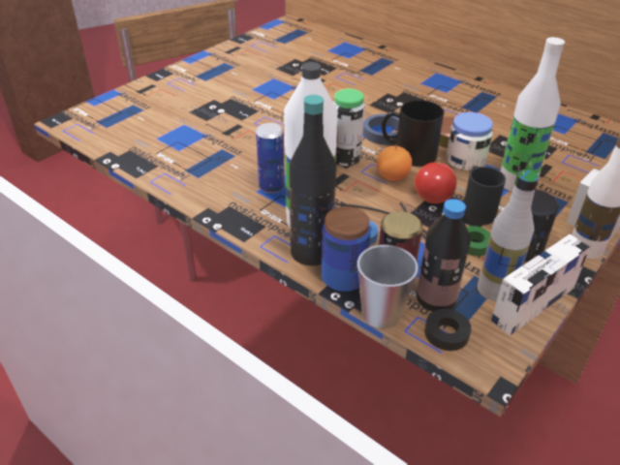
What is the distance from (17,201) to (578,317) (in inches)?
61.10

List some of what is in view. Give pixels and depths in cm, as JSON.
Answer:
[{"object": "jar", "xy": [469, 140], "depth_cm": 125.0}, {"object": "cup", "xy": [385, 270], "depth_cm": 98.1}]

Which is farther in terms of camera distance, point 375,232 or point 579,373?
point 579,373

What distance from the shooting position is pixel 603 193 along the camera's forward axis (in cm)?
101.4

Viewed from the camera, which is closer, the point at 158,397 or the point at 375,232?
the point at 158,397

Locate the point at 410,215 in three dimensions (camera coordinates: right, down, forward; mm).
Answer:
(161, -27, 991)

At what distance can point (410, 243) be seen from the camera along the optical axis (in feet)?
3.160

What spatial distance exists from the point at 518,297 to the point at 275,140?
0.520 meters

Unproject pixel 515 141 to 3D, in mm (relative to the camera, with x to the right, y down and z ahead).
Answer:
(395, -174, 1188)

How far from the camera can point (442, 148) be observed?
136.8 cm

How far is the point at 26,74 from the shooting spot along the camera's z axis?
2.660 metres

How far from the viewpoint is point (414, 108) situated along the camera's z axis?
1.322 m

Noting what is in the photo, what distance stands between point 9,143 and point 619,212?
2.822 metres

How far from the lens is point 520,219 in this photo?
915 millimetres

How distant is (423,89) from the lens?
5.186 feet

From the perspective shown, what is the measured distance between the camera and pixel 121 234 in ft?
8.187

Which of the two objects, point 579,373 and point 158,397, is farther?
point 579,373

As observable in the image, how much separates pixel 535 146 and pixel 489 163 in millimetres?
157
